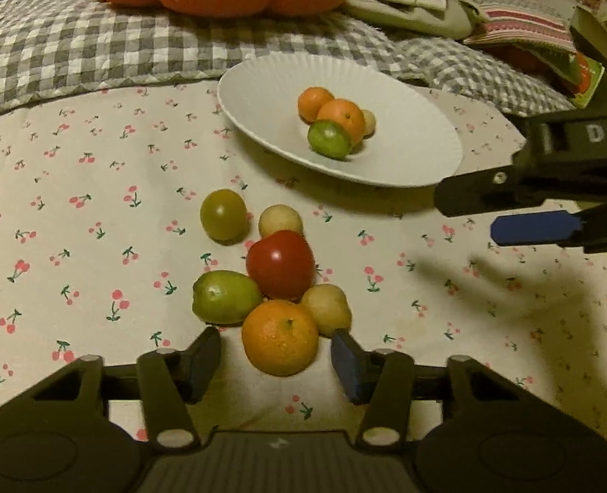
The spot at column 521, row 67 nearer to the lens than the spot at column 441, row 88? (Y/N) N
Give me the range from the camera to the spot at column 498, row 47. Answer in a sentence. It's about 0.544 meters away.
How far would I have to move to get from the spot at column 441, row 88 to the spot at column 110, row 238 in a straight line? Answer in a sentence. I get 0.467 meters.
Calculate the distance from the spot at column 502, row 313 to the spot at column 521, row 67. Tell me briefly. Looks like 0.669 meters.
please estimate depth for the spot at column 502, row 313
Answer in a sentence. I'd say 0.218 meters.
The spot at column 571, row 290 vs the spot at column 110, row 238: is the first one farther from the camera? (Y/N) Y
